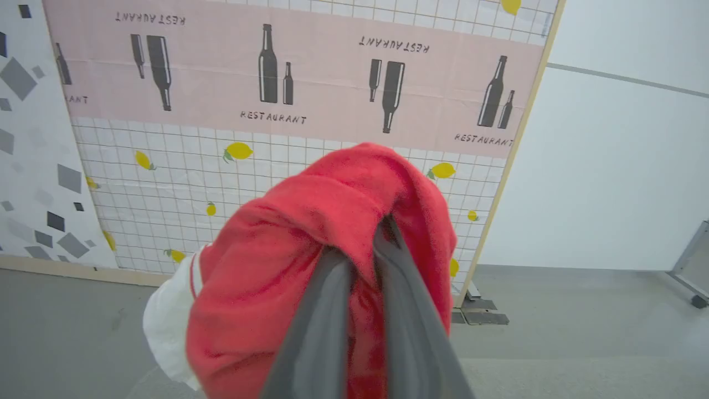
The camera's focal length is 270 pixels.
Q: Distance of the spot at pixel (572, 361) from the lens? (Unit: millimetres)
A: roughly 487 millimetres
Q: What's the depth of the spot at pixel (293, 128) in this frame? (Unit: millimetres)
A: roughly 740 millimetres
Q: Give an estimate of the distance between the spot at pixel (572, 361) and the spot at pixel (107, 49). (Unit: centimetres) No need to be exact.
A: roughly 124 centimetres
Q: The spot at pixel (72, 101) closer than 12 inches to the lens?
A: no
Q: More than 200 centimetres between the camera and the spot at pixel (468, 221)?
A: no
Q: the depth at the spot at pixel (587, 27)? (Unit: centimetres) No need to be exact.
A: roughly 82 centimetres
